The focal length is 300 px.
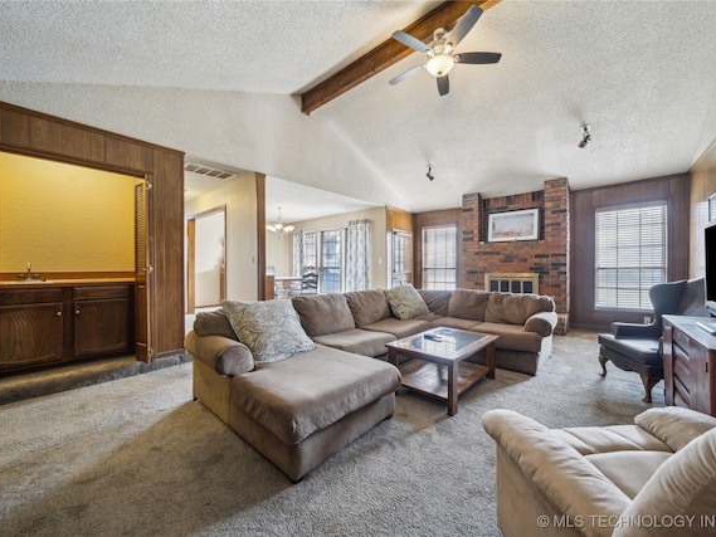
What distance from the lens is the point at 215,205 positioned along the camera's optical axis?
17.2ft

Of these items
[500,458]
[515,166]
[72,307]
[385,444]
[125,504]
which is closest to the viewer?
[500,458]

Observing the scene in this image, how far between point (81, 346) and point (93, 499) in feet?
7.83

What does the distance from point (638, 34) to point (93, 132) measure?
506 centimetres

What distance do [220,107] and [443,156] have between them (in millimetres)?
3381

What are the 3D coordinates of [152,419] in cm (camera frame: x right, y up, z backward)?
(-149, -110, -221)

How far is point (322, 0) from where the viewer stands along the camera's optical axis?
236cm

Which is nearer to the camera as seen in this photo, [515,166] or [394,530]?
[394,530]

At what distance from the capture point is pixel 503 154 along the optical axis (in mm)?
4584

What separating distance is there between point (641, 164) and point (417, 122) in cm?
324

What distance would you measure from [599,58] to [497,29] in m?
1.04

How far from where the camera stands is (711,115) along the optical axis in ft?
9.97

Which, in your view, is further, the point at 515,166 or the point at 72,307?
the point at 515,166

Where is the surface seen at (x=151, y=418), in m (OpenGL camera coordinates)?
(-1.51, -1.10, -2.23)

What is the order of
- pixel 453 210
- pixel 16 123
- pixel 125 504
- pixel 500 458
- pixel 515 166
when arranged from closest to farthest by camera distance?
pixel 500 458
pixel 125 504
pixel 16 123
pixel 515 166
pixel 453 210

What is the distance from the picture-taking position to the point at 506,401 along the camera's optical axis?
242cm

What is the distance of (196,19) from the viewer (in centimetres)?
226

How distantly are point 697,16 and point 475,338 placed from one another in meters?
3.19

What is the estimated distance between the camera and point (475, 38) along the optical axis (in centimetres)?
303

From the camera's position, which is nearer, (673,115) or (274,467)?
(274,467)

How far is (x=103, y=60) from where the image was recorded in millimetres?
2529

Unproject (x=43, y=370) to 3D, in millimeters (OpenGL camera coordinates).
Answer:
(-3047, -992, -2974)

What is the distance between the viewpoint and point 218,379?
6.99ft
